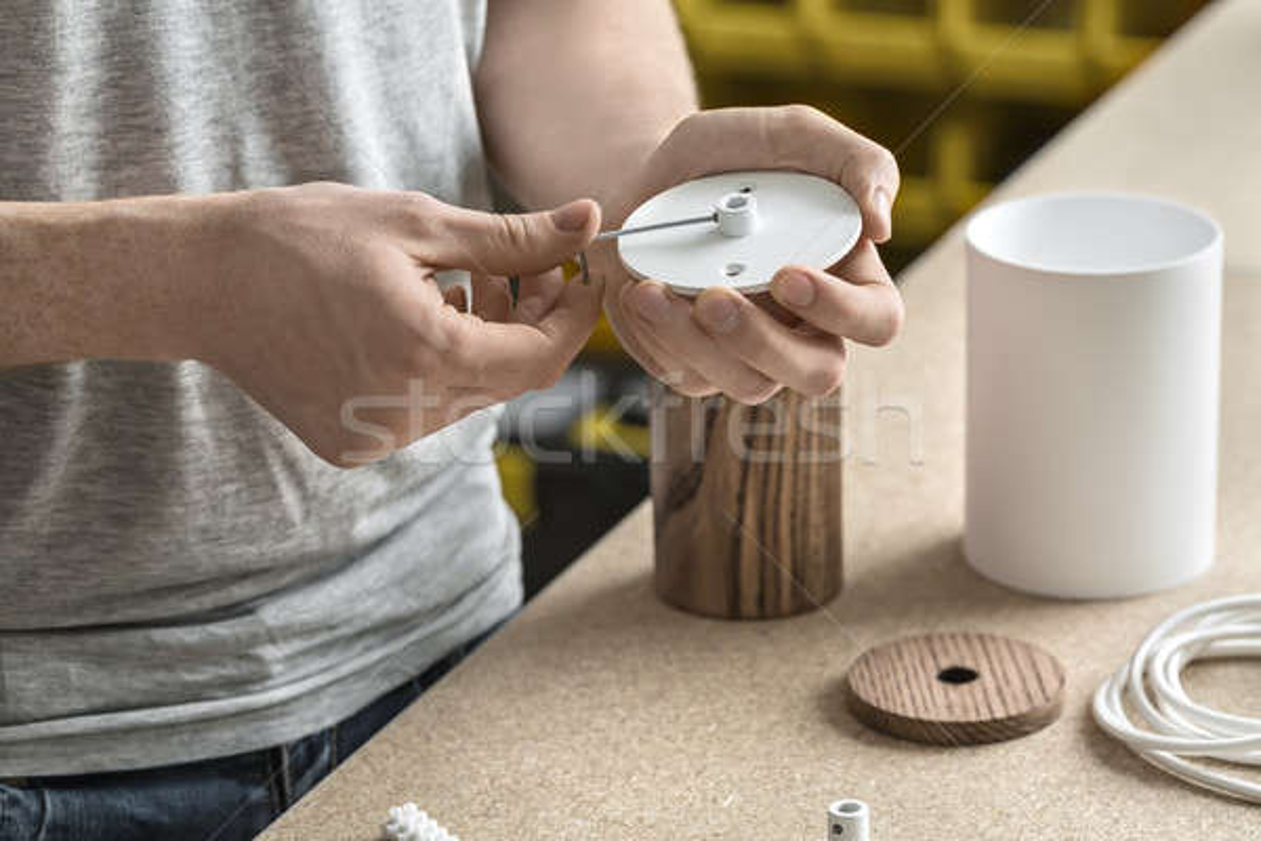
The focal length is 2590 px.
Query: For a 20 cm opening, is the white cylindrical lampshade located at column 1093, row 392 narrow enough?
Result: yes
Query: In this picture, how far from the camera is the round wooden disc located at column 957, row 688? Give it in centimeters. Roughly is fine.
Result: 89 cm
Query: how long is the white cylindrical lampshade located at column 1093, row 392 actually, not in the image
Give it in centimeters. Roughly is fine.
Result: 15 cm
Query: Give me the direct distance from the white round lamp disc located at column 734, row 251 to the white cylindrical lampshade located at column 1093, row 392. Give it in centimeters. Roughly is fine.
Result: 16 cm
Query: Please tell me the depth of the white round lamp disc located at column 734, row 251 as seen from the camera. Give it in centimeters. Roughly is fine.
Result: 84 cm
